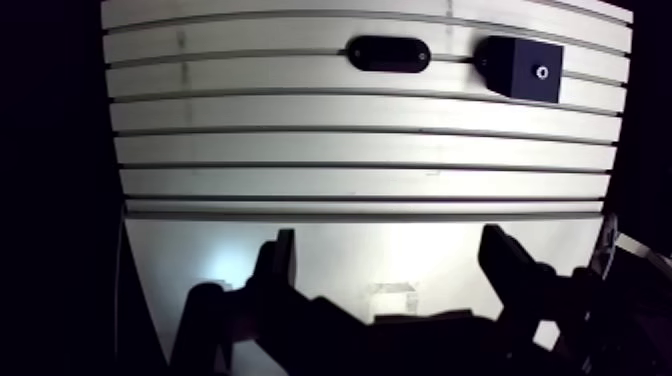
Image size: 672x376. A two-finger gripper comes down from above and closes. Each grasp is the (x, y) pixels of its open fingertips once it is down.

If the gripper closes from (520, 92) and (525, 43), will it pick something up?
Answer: No

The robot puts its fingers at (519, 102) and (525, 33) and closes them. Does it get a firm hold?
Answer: Yes

